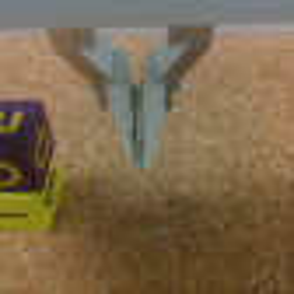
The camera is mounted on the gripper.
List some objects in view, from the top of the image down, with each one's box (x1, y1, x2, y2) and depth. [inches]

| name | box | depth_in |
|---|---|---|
| purple letter block | [0, 102, 52, 192] | 6.7 |
| yellow letter block | [0, 154, 63, 231] | 7.8 |

